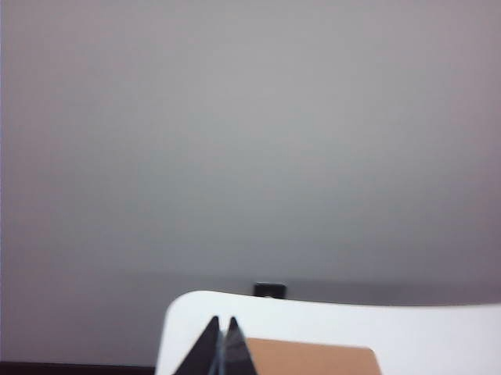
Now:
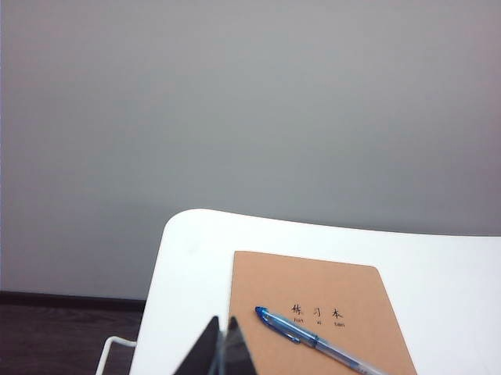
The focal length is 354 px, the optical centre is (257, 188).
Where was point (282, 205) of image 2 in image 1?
[283, 268]
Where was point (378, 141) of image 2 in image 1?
[371, 204]
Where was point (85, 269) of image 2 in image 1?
[92, 338]
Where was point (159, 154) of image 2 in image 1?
[163, 226]
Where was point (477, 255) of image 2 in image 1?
[469, 328]
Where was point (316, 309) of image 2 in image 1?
out of view
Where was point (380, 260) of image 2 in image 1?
[375, 340]
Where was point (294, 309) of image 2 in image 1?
out of view
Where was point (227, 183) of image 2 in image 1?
[229, 249]
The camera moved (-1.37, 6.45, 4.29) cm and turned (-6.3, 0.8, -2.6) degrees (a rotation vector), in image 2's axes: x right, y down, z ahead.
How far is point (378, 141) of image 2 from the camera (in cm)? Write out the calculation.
Same point in image 1: (371, 204)
Lens distortion: small
Corrected for the turn = (371, 204) rotated by (6.3, -0.8, 2.6) degrees = (366, 170)
Disparity in y = 170 - 141 = 29 px
Pixels from centre = 170 - 188 = -18 px
Depth = (focal length · move down - pixels from centre · move ahead) / disparity = (354 · 6.45 - (-18) · 4.29) / 29 = (2283.3 - (-77.22)) / 29 = 2360.52 / 29 = 81.4 cm
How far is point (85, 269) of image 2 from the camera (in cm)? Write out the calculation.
Same point in image 1: (92, 338)
Lens distortion: small
Corrected for the turn = (92, 338) rotated by (6.3, -0.8, 2.6) degrees = (87, 287)
Disparity in y = 287 - 269 = 18 px
Pixels from centre = 287 - 188 = 99 px
Depth = (focal length · move down - pixels from centre · move ahead) / disparity = (354 · 6.45 - 99 · 4.29) / 18 = (2283.3 - 424.71) / 18 = 1858.59 / 18 = 103.3 cm
